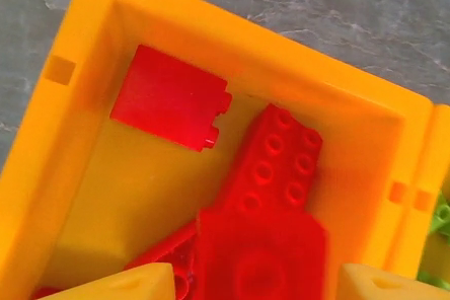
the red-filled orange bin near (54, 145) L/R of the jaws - left
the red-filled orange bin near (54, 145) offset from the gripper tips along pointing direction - 2.7 centimeters
